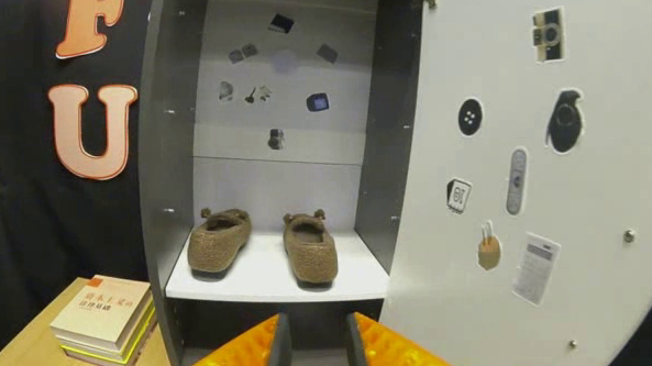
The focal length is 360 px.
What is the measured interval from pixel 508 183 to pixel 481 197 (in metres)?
0.041

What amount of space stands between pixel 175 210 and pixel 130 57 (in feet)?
1.658

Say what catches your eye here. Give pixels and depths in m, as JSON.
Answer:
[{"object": "shoe cabinet", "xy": [165, 123], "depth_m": 0.452}, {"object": "cabinet door", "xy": [590, 33], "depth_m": 0.177}, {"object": "white shelf", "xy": [266, 278], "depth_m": 0.527}]

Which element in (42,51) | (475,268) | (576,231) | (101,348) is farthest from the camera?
(42,51)

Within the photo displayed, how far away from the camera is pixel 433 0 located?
14.92 inches

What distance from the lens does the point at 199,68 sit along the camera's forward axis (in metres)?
0.624

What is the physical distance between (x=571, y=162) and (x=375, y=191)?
445mm

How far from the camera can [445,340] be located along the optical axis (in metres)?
0.339

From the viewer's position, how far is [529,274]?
241 millimetres

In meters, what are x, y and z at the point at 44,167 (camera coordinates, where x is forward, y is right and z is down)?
(0.784, -0.787, -0.040)

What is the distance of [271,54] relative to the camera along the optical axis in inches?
25.39

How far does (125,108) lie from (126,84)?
0.069m

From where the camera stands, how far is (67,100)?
749mm

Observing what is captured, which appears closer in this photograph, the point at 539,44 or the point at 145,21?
the point at 539,44

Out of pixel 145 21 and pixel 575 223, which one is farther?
pixel 145 21

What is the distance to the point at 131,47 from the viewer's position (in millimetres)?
731

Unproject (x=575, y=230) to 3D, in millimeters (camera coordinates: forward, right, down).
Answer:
(202, 171, 39)

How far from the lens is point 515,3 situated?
0.806ft
